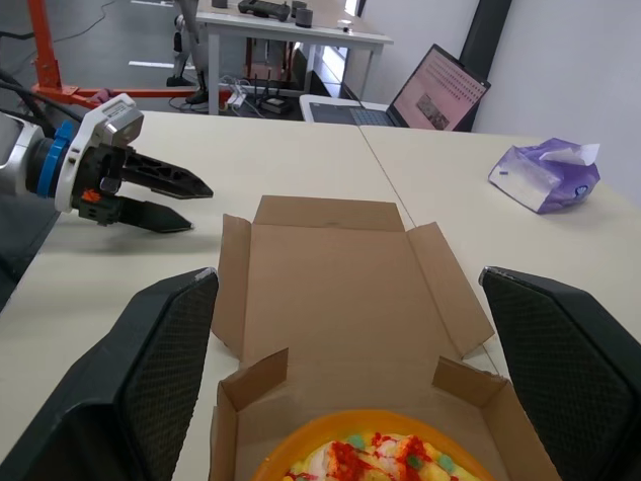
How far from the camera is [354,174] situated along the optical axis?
0.56 metres

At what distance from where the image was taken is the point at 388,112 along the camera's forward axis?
1.14 meters

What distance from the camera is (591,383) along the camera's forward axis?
64mm

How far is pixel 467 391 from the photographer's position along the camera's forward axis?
0.965 ft

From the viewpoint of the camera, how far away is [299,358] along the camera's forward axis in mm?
307

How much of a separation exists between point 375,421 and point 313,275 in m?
0.16

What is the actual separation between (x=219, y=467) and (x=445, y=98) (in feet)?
3.11

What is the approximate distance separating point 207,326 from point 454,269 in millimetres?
356

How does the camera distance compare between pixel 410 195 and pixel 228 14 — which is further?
pixel 228 14

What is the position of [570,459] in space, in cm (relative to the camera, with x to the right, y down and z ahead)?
(4.4, 3.9, 6.9)

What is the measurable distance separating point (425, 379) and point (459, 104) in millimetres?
776

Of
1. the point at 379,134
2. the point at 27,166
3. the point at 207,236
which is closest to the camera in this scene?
the point at 27,166

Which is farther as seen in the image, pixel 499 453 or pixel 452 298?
pixel 452 298

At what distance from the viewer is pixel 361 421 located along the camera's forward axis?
0.862 ft

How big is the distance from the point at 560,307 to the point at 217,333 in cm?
26.6

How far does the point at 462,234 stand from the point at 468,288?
0.365 ft

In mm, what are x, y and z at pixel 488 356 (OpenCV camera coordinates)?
(143, 99, 334)

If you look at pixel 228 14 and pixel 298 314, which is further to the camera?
pixel 228 14

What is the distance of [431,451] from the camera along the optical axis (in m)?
0.25

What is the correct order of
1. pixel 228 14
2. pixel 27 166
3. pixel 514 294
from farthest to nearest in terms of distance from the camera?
pixel 228 14, pixel 27 166, pixel 514 294

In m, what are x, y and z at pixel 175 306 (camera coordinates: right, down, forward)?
(-0.027, 0.012, 0.075)

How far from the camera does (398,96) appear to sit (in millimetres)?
1122

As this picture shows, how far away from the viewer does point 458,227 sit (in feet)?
1.61
